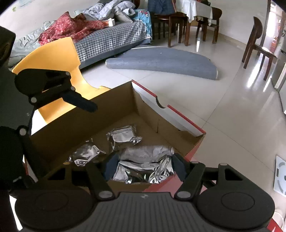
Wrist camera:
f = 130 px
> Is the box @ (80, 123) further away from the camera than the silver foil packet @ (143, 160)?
Yes
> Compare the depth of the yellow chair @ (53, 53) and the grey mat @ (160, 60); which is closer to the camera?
The yellow chair
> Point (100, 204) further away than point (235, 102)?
No
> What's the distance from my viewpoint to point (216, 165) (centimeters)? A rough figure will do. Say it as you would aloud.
Fifty-five centimetres
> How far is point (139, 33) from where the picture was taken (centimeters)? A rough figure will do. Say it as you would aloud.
One hundred twenty-six centimetres
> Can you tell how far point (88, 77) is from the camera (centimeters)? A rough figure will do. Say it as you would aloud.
One hundred seven centimetres
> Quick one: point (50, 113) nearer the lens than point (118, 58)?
Yes
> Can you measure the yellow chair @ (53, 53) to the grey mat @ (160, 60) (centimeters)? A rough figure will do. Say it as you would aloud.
Eighty-seven centimetres
